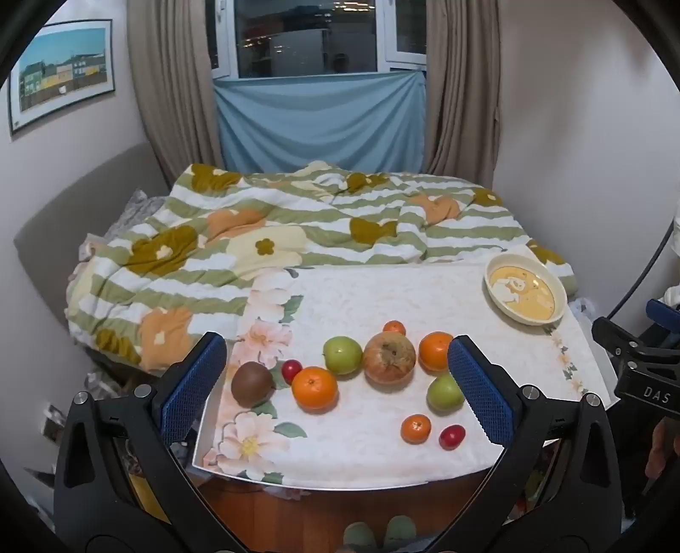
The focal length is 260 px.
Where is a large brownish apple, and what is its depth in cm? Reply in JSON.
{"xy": [389, 358], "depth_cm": 30.5}
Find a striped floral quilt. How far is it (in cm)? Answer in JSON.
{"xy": [272, 239], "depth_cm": 87.6}
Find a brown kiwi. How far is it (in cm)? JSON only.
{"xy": [250, 383], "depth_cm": 30.2}
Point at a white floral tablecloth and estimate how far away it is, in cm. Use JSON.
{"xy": [381, 293], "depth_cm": 47.1}
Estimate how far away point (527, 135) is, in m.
0.945
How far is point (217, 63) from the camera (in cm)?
113.7
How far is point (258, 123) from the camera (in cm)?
142.0
